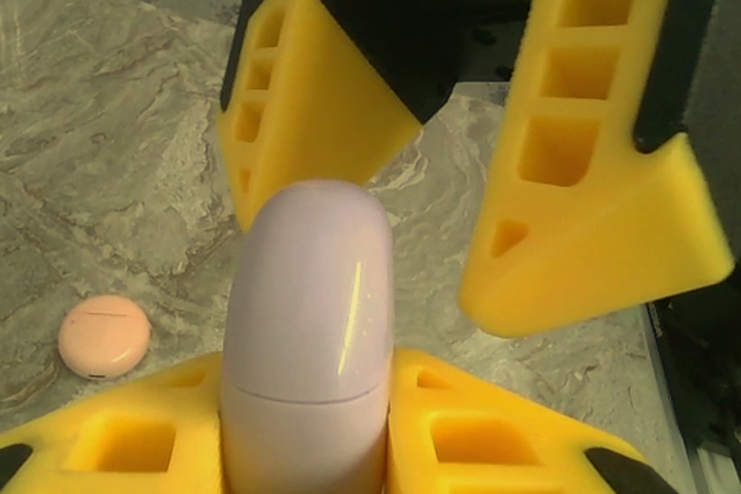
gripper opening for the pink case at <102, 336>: 0.050 metres.
